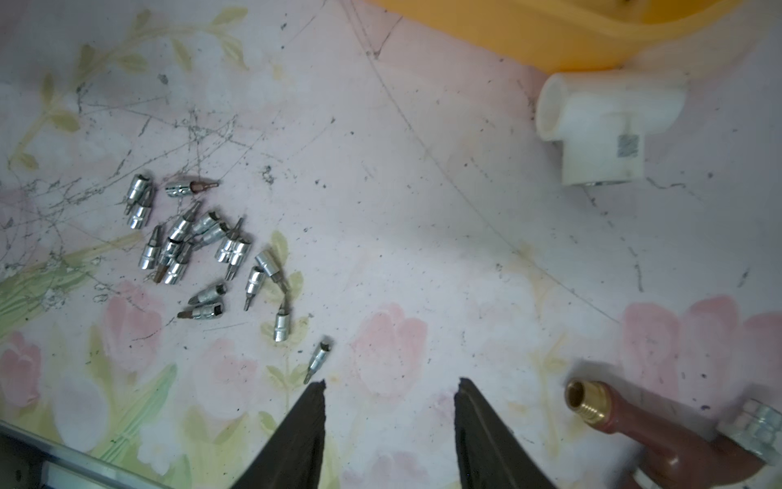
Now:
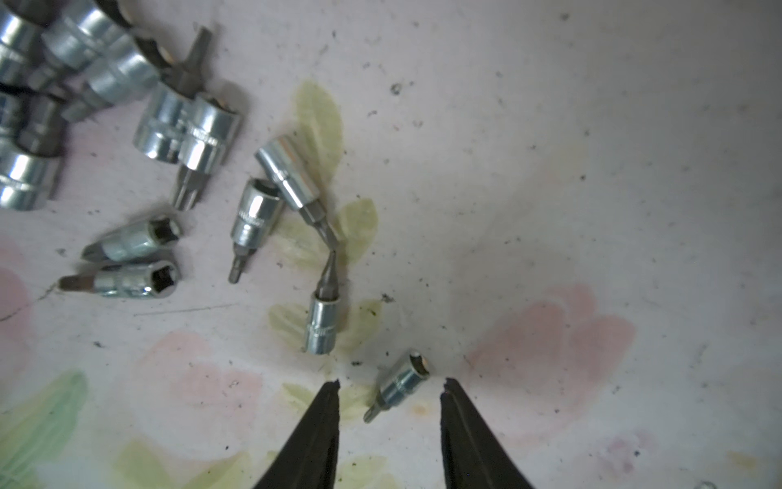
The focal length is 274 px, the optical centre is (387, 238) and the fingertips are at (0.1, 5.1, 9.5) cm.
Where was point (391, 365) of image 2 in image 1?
[315, 350]
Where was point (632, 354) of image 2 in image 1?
[430, 339]
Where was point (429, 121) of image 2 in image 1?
[319, 240]
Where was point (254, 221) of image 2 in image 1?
[254, 282]
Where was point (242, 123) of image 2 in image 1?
[252, 246]
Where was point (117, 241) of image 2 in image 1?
[203, 294]
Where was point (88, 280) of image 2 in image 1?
[189, 312]
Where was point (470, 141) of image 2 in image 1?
[335, 245]
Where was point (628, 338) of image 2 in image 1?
[424, 330]
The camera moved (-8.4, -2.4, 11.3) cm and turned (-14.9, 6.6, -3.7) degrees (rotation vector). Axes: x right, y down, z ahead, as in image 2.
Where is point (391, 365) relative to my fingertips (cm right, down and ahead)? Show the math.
Same point in image 1: (315, 350)
Lens distortion: small
Without the rotation = (315, 350) rotated by (14.9, -6.6, 3.7) degrees = (281, 270)
Parallax in x = 281 − 391 = -110 px
Pixels from centre = 281 − 387 = -106 px
Depth = (focal length × move right − pixels from centre × move ahead) ÷ parallax = (274 × (-8.4) − (-106) × 11.3) ÷ (-110) = (-2301.6 − (-1197.8)) ÷ (-110) = -1103.8 ÷ (-110) = 10.0 cm
Right of the camera ≈ 0.2 cm
Down from the camera ≈ 4.3 cm
From the fingertips = (right, down, depth) − fingertips = (0.2, 4.3, 10.0) − (0.1, 5.1, 9.5) = (0.1, -0.8, 0.5) cm
Between the fingers? maybe
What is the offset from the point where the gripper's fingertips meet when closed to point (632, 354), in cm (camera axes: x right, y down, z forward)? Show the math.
Same point in image 1: (430, 339)
Lens distortion: small
Without the rotation = (430, 339) rotated by (14.9, -6.6, 3.7) degrees = (392, 264)
Parallax in x = 392 − 632 = -240 px
Pixels from centre = 392 − 387 = 5 px
Depth = (focal length × move right − pixels from centre × move ahead) ÷ parallax = (274 × (-8.4) − 5 × 11.3) ÷ (-240) = (-2301.6 − 56.5) ÷ (-240) = -2358.1 ÷ (-240) = 9.8 cm
Right of the camera ≈ 8.8 cm
Down from the camera ≈ 3.9 cm
From the fingertips = (right, down, depth) − fingertips = (8.8, 3.9, 9.8) − (0.1, 5.1, 9.5) = (8.7, -1.2, 0.3) cm
Between the fingers? no
